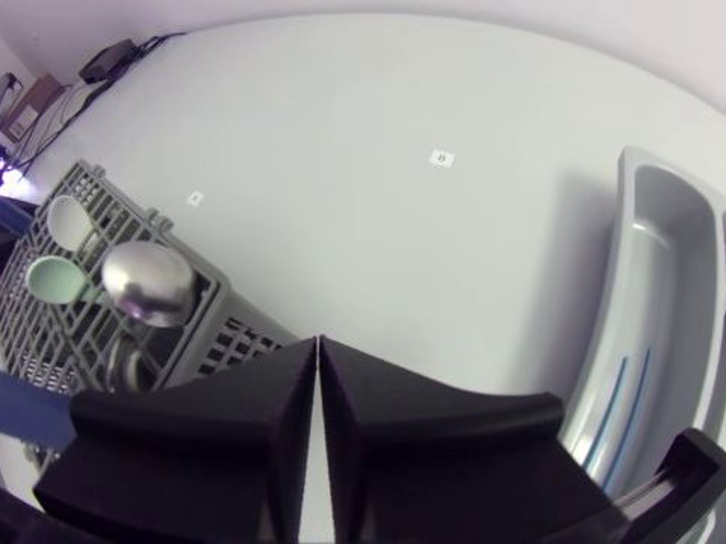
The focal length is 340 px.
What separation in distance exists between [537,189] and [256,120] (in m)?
0.29

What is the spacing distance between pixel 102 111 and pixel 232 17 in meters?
0.34

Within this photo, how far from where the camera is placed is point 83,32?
2.181 ft

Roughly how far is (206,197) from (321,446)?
24.7cm

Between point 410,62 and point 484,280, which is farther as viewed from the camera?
point 410,62

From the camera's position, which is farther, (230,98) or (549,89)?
(230,98)

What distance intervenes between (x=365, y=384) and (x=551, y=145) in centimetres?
27.2

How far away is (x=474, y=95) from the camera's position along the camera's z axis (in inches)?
11.24

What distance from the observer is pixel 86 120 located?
530 millimetres

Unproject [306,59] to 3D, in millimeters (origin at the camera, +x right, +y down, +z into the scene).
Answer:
(-65, -270, 373)

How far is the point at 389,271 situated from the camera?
232 millimetres

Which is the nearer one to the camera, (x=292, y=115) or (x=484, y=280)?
(x=484, y=280)

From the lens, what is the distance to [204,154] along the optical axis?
13.14 inches

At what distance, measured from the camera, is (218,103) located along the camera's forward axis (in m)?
0.38

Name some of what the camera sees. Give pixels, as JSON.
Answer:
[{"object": "pale green spoon", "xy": [55, 280]}, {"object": "white spoon", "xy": [74, 222]}, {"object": "shiny steel spoon", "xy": [148, 284]}]

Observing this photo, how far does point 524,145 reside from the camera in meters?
0.25

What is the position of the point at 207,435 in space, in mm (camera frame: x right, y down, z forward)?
(-20, 23, 39)

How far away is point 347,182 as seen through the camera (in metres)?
0.27
